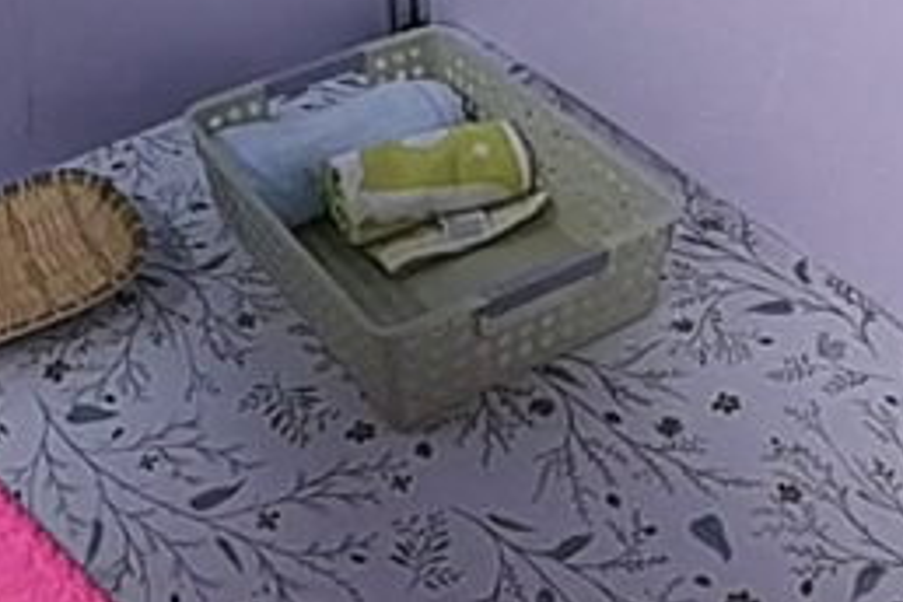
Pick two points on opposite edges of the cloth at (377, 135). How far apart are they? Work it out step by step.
Actual size ~ 16.0 cm
Endpoints: (251, 181), (462, 106)
Size in the image = sqrt((462 - 251)**2 + (181 - 106)**2) = 224 px
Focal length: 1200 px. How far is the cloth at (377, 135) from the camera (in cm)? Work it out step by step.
Depth = focal length * actual size / size in the image = 1200 * 16.0 / 224 = 85.7 cm
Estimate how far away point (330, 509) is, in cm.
63.9
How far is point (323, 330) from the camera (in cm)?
71.6
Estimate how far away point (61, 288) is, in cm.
77.6
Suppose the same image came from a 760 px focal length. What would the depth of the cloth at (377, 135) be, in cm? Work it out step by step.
Depth = focal length * actual size / size in the image = 760 * 16.0 / 224 = 54.3 cm
